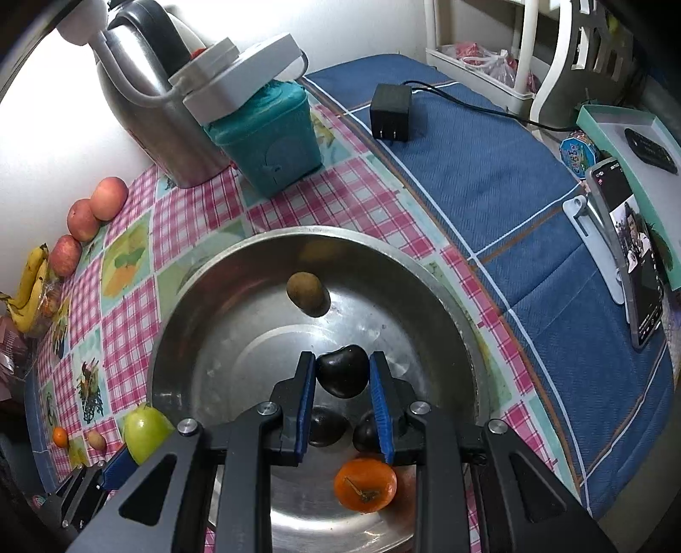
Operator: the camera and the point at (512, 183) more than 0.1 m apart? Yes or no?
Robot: Yes.
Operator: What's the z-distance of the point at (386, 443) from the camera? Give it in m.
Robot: 0.070 m, roughly.
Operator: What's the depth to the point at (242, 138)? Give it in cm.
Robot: 15.8 cm or so.
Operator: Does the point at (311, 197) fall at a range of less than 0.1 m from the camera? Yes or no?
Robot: No.
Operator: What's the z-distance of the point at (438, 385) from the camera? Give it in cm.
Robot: Close to 14.4 cm.
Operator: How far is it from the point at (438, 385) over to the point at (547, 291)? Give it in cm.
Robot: ~11.6 cm
